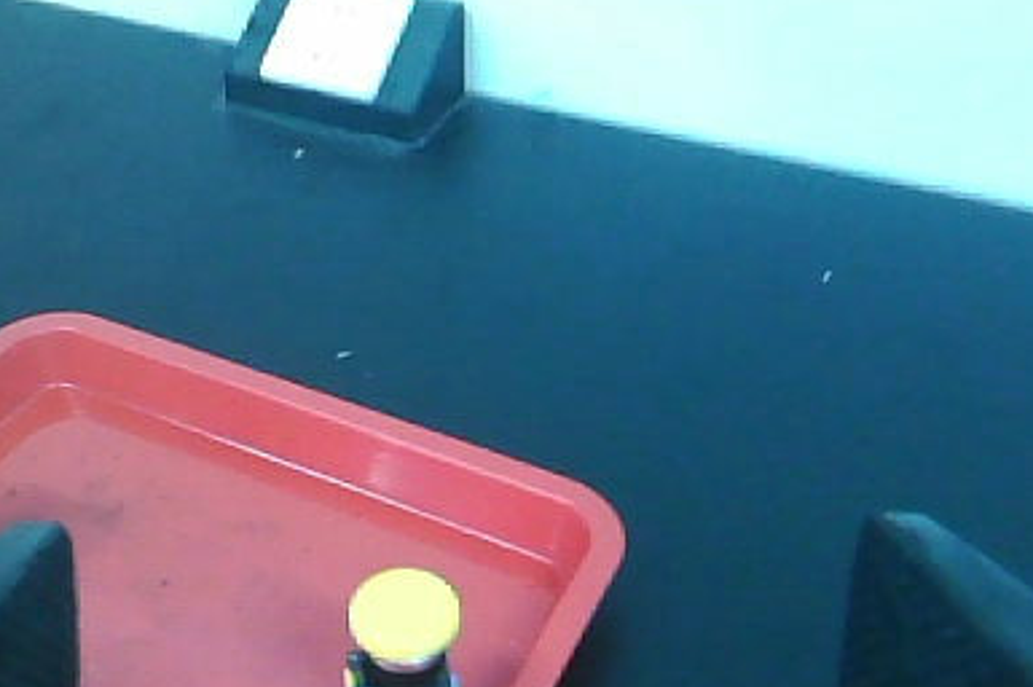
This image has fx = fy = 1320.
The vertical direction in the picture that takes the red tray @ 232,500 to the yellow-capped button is down.
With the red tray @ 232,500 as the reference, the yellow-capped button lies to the right in the picture.
